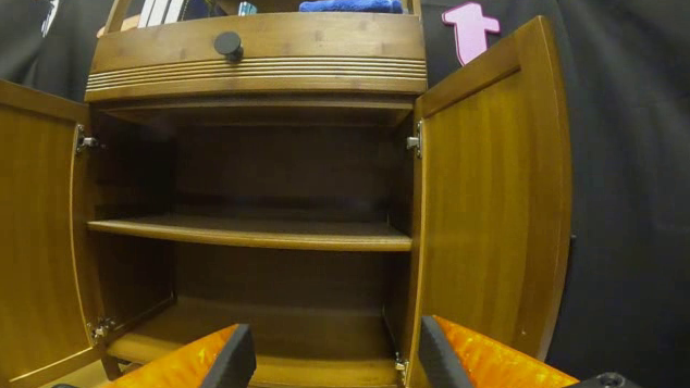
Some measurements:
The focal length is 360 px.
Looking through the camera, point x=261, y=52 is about 14 cm away.
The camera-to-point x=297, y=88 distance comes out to 14 cm.
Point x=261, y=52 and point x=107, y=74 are 9 cm apart.
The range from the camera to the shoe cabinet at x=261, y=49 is 14 cm.
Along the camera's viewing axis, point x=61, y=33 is 38 cm out.
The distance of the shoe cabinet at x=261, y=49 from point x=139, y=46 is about 7 cm.
